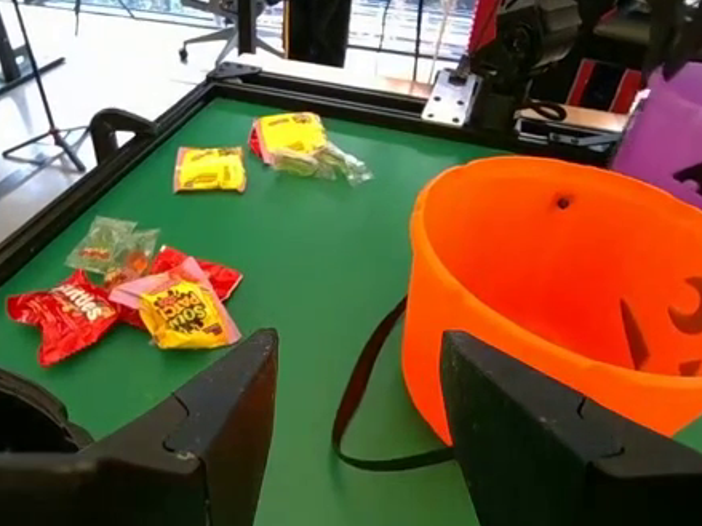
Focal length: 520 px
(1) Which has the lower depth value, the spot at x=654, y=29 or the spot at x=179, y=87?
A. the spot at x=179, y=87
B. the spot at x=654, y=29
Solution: B
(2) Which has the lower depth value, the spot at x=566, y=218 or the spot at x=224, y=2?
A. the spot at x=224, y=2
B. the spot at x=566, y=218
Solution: B
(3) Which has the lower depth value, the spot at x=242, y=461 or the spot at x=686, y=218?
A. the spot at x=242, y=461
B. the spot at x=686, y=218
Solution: A
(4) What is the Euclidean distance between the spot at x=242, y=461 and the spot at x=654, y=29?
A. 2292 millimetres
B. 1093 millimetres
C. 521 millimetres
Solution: C
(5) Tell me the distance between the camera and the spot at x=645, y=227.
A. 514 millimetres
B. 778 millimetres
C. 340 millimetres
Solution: C
